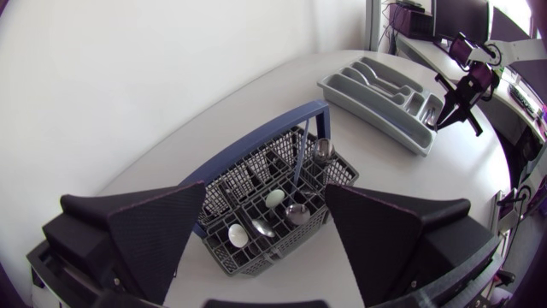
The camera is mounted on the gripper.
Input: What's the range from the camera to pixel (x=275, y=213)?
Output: 0.226 metres.
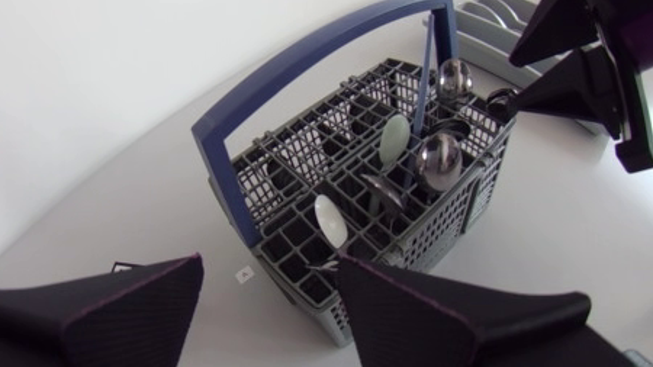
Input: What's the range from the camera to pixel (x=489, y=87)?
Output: 0.446 metres.
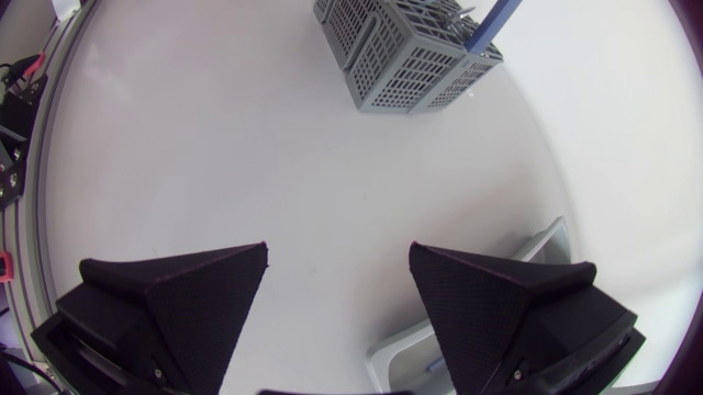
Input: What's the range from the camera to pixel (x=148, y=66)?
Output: 0.199 metres.
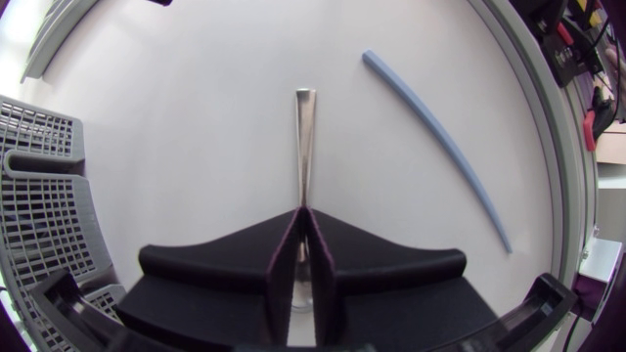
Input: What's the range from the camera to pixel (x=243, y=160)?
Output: 0.118 metres.
